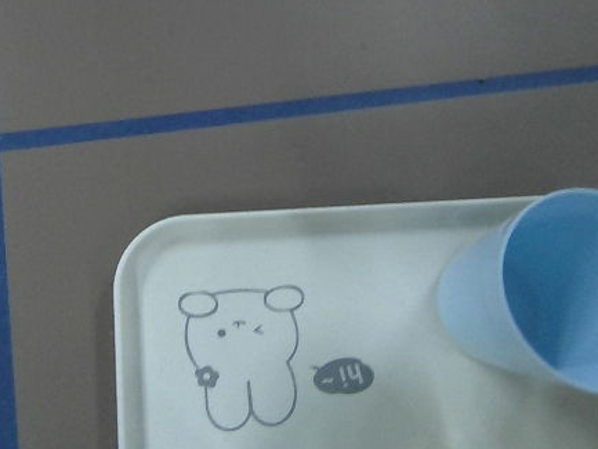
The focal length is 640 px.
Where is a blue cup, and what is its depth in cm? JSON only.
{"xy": [553, 299], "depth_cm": 30.1}
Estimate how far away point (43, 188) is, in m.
0.318
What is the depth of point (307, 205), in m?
0.325
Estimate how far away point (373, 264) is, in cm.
31.6
